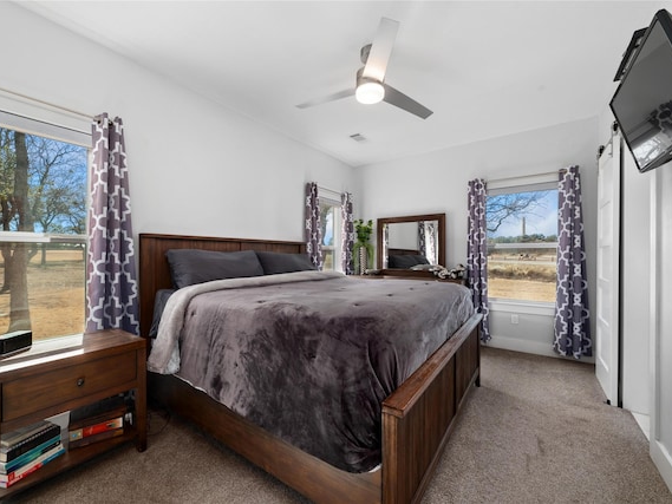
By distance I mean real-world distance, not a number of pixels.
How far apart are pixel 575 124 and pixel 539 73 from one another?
50.9 inches

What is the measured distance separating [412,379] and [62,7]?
9.64 feet

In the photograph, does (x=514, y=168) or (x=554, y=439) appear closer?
(x=554, y=439)

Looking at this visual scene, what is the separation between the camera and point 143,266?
236 cm

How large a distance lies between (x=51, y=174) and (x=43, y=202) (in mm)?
207

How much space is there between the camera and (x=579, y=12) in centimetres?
194

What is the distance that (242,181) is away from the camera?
327 cm

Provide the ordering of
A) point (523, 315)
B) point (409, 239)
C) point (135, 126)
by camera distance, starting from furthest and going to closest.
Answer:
1. point (409, 239)
2. point (523, 315)
3. point (135, 126)

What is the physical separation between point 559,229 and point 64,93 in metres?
4.63

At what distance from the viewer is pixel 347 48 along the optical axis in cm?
223

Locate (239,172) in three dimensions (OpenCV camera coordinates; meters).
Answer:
(-1.04, -0.85, 3.22)

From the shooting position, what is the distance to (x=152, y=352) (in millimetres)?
1899

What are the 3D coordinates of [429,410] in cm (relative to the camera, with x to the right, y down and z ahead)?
(44, 76, 146)

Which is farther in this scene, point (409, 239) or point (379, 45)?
point (409, 239)

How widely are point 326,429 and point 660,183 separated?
2.16m

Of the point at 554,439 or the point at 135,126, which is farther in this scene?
the point at 135,126

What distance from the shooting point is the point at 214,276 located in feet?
7.89

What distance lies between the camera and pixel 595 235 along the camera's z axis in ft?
11.0

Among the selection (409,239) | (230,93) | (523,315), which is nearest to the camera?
(230,93)

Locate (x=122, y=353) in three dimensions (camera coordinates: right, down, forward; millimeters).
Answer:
(-1173, 556, 1633)

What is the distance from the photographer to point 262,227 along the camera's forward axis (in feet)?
11.5

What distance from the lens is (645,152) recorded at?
1634 millimetres

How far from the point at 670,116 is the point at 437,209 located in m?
3.08
